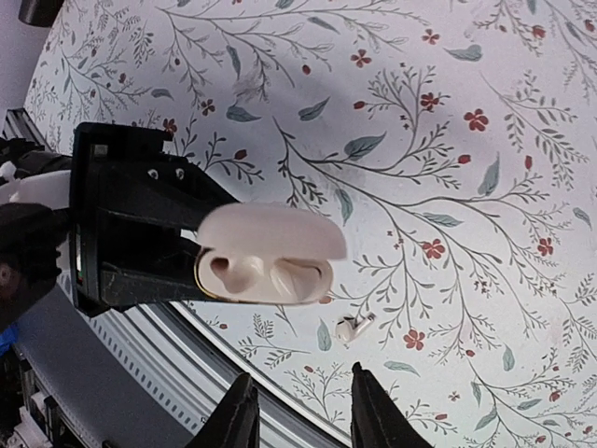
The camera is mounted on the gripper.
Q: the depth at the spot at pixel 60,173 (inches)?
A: around 4.8 inches
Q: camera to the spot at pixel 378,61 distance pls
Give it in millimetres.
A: around 204 millimetres
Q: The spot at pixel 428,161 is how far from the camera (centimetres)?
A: around 20.5 centimetres
